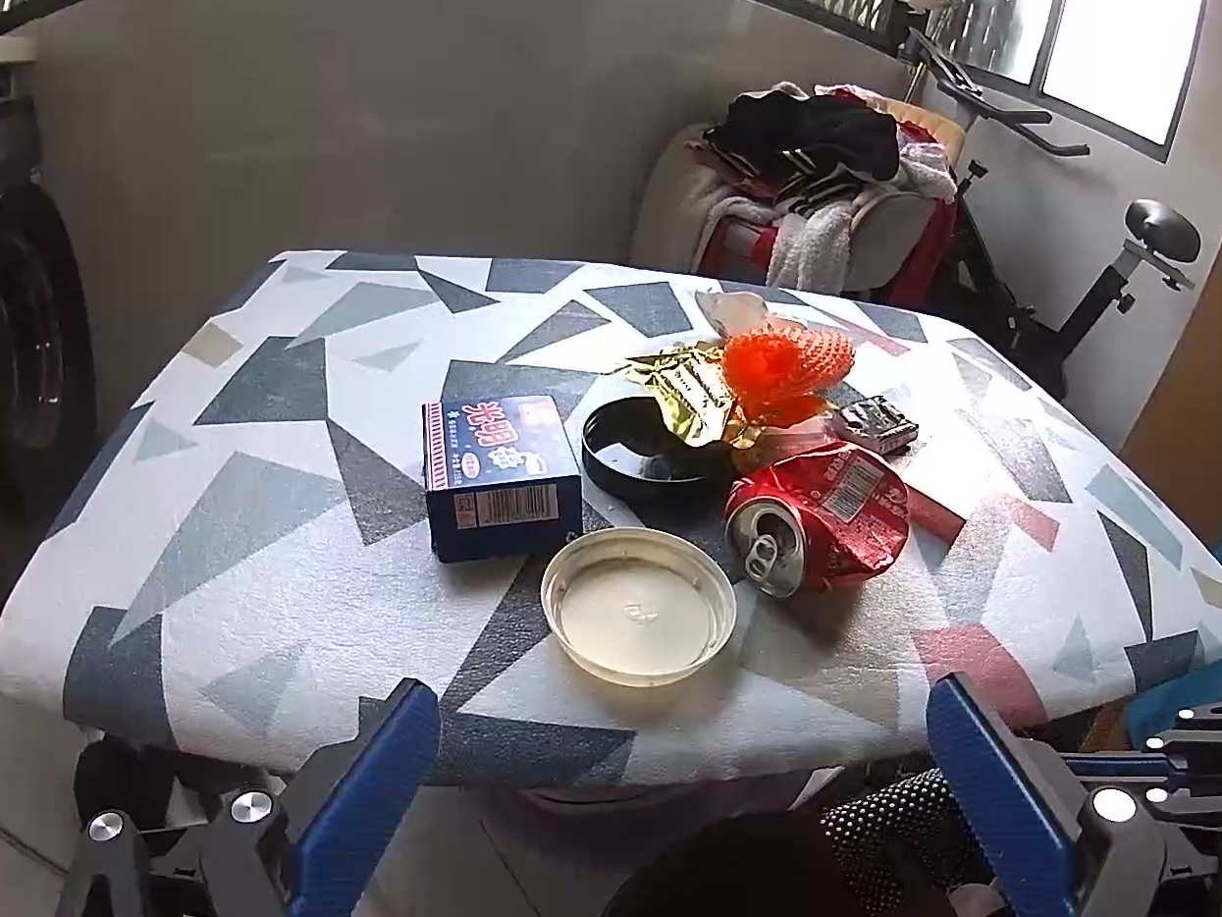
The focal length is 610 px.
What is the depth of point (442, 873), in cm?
56.4
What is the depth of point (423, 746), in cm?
10.5
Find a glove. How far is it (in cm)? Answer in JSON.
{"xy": [890, 825], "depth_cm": 17.6}
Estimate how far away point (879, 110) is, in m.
1.07
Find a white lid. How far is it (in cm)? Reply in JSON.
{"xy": [640, 615], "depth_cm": 29.0}
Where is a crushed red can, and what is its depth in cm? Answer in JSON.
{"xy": [821, 522], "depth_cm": 28.4}
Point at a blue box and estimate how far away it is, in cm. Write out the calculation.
Pixel: (497, 477)
Edges: (424, 481), (576, 468)
Apparent size = sqrt((576 - 424)^2 + (481 - 468)^2) = 153 px
Actual size ≈ 7.6 cm
Distance = focal length * actual size / apparent size = 610 * 7.6 / 153 = 30.3 cm
